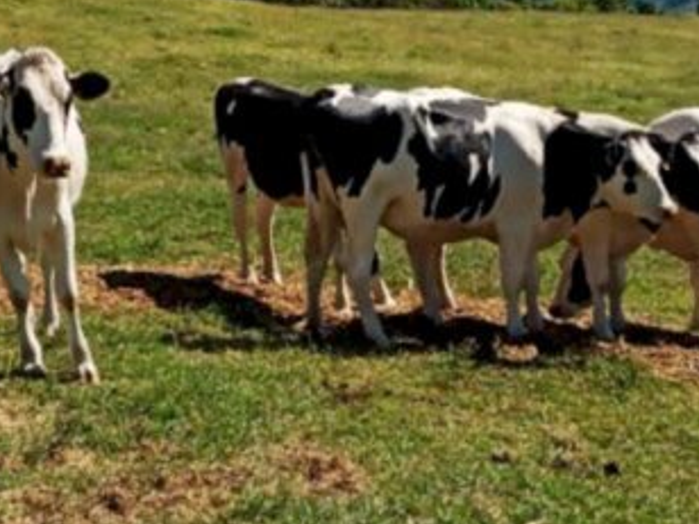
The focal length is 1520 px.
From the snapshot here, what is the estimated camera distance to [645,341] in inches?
525

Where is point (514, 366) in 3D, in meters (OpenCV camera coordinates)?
(1.25, 0.81, 12.05)

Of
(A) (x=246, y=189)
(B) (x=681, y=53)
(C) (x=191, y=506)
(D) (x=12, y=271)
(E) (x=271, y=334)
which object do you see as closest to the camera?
(C) (x=191, y=506)

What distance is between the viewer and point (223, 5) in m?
40.3

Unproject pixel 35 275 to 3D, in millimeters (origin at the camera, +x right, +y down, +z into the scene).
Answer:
(-2800, 123, 13300)

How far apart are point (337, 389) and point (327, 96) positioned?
2.93 m

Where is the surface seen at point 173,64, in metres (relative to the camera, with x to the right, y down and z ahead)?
(-3.64, -4.07, 31.04)

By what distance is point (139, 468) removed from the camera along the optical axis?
903cm

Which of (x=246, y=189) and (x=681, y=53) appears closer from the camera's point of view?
(x=246, y=189)

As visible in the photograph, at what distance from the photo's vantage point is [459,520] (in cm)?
853

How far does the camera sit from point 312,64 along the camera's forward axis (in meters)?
33.0

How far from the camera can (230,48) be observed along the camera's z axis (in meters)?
33.7

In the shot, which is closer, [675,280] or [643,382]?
[643,382]

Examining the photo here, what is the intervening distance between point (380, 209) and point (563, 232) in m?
1.82

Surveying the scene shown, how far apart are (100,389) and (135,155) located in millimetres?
11983

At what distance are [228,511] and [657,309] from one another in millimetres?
8108

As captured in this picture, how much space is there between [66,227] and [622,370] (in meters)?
4.40

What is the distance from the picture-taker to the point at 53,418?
982 cm

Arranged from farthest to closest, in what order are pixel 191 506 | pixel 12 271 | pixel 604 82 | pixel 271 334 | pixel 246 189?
pixel 604 82 > pixel 246 189 > pixel 271 334 > pixel 12 271 > pixel 191 506

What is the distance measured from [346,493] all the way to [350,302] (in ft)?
17.9

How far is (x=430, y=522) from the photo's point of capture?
27.7 ft

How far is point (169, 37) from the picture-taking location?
112 feet

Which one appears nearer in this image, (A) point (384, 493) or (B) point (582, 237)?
(A) point (384, 493)
